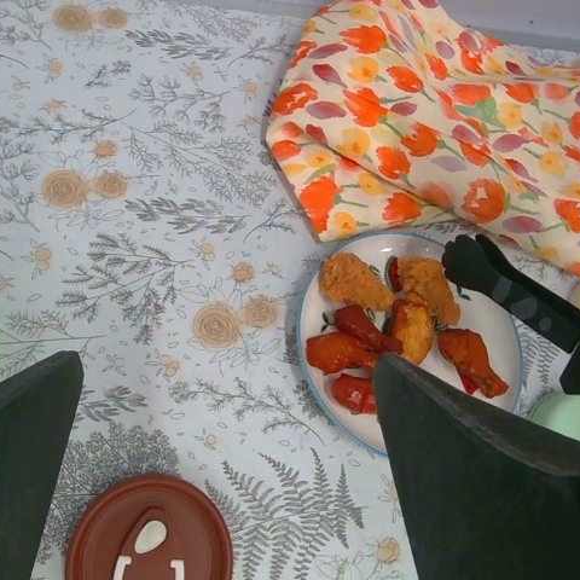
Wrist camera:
Looking at this image, which object is closer to the gripper's fingertips: the food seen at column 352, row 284 or the dark red lid? The dark red lid
in the image, relative to the orange flowered cloth seen at column 430, row 129, is the dark red lid left or right? Left
Which way, up or down in the image, would the orange flowered cloth seen at column 430, row 129 have to slide to end up at the food? Down
